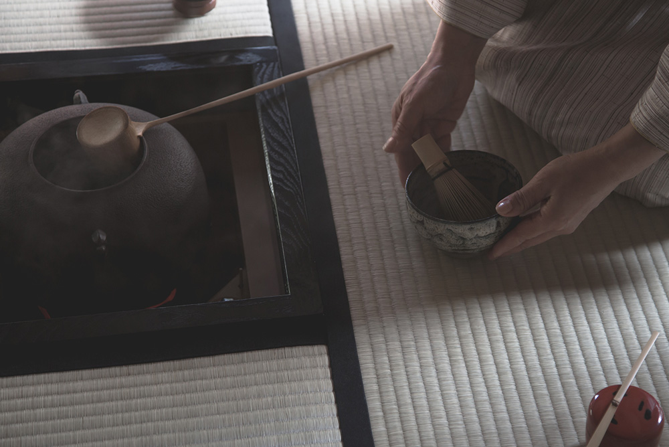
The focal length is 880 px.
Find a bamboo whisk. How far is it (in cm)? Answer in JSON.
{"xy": [451, 185], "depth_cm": 85.9}
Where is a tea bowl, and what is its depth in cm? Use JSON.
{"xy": [470, 231], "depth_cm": 82.9}
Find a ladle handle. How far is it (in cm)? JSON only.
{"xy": [270, 85], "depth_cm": 100.0}
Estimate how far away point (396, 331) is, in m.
0.87
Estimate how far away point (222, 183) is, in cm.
107.4
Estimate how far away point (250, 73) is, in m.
1.04
